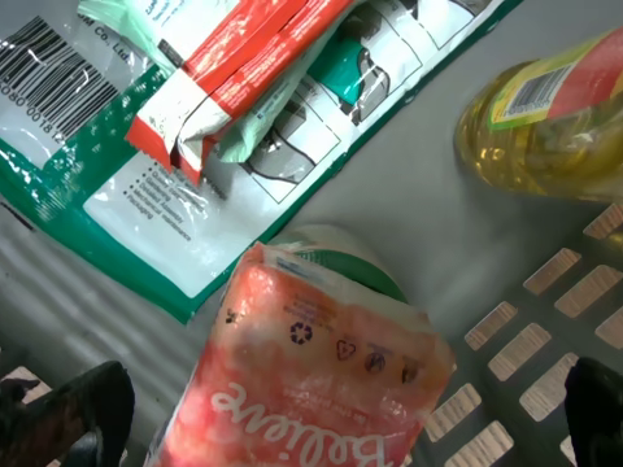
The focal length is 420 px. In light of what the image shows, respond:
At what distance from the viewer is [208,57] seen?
14.1cm

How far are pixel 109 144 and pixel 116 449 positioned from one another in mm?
125

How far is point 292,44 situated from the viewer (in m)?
0.14

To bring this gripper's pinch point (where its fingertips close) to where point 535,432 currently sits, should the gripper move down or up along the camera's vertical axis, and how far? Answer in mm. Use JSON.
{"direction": "down", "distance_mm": 30}

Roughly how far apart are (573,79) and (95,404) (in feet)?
0.46

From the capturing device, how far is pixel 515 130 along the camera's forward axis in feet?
0.45

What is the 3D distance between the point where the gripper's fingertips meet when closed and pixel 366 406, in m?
0.007

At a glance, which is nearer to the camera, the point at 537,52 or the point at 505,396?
the point at 505,396

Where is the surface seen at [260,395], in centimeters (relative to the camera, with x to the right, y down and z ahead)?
(-1.1, 3.4, 9.0)

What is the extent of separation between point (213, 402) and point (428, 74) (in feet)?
0.50

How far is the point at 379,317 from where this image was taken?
9.2 centimetres

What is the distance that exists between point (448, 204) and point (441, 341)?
0.364ft

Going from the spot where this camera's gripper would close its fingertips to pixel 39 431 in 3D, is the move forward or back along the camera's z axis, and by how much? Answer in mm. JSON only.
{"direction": "back", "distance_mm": 25}

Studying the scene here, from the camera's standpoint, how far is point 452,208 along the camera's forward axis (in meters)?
0.19

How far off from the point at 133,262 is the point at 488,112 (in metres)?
0.16

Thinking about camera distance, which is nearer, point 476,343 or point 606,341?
point 606,341

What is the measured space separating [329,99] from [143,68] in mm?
74

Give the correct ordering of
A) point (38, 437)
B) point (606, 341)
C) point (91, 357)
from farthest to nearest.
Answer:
point (91, 357) → point (606, 341) → point (38, 437)

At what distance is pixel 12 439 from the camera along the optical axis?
0.07m

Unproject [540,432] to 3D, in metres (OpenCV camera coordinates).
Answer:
(0.073, 0.064, 0.127)

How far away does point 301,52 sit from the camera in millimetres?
140

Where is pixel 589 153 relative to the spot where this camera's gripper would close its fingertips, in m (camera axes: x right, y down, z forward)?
(0.066, -0.055, 0.011)

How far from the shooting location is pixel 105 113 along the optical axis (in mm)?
174

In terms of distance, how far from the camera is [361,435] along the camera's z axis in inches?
3.60

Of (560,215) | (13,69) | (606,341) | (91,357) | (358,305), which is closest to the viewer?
(358,305)

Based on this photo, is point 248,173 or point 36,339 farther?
point 36,339

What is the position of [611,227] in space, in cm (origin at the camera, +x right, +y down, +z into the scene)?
(12.9, -0.3, 16.8)
